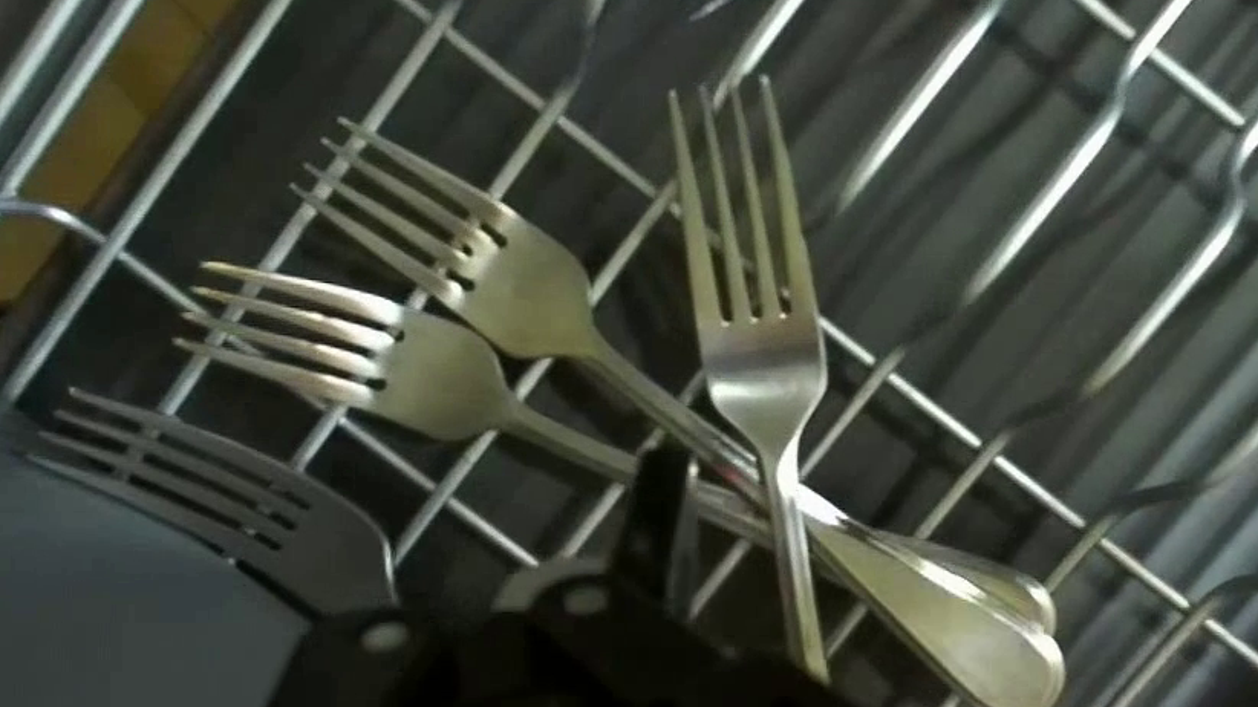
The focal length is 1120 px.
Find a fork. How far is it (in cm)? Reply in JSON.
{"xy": [210, 485], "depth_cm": 26.0}
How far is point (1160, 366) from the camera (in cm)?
26.2
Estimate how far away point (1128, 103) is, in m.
0.255
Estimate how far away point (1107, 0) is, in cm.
25.0
